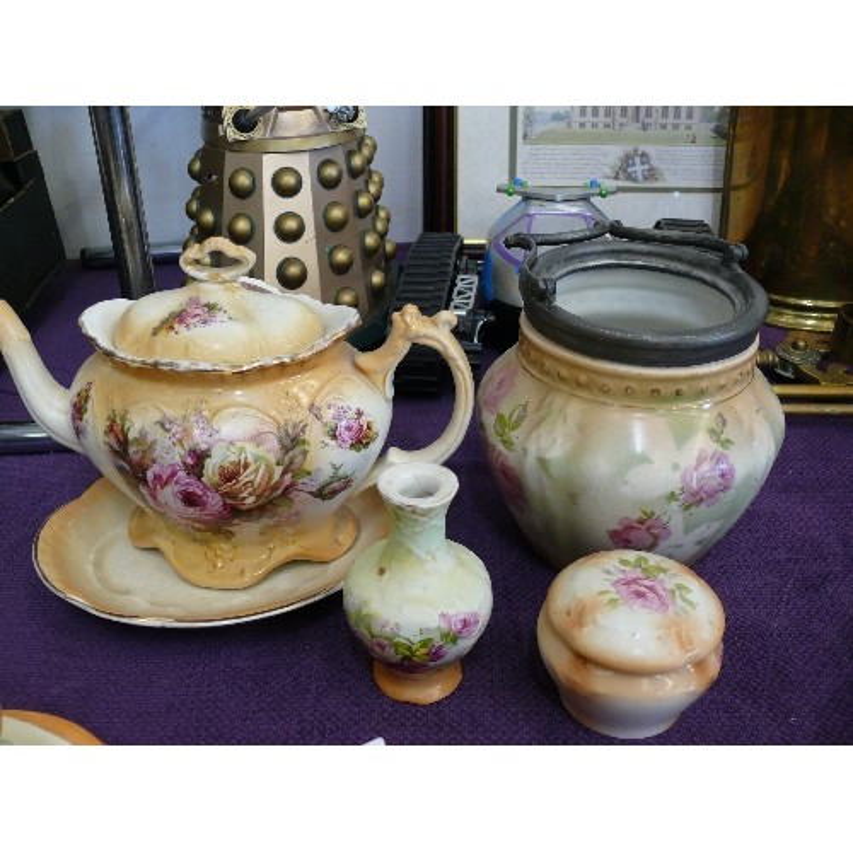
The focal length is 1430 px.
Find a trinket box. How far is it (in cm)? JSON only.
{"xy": [630, 640], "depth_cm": 62.9}
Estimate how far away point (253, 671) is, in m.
0.712
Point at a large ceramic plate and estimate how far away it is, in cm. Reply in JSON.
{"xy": [149, 579], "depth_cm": 73.3}
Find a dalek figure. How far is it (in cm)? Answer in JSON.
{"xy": [295, 198], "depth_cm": 90.6}
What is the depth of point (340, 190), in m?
0.923
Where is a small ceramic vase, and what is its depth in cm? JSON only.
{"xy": [417, 589], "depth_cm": 64.9}
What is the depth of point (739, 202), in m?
1.103
